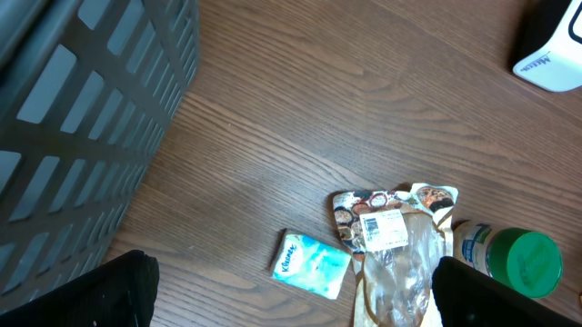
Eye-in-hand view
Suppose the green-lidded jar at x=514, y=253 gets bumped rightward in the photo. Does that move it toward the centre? no
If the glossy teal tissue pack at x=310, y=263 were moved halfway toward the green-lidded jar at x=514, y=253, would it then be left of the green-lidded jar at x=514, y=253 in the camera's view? yes
